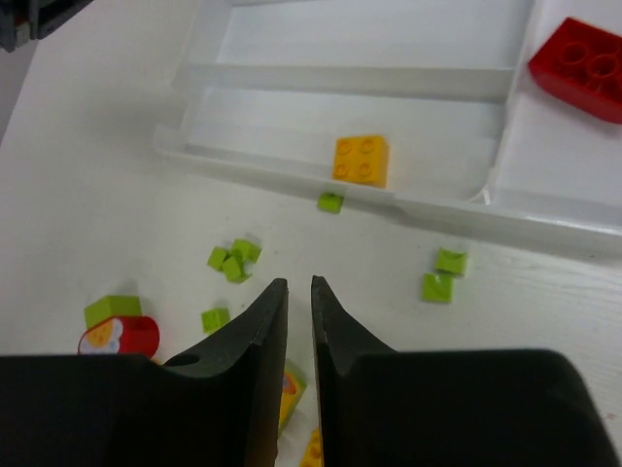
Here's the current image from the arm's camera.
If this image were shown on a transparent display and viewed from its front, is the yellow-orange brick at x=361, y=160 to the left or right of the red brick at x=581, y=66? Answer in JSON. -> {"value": "left"}
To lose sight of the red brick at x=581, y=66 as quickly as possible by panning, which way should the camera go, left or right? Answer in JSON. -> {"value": "left"}
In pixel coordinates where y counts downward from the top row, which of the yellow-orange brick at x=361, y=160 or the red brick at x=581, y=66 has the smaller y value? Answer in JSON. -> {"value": "the red brick"}
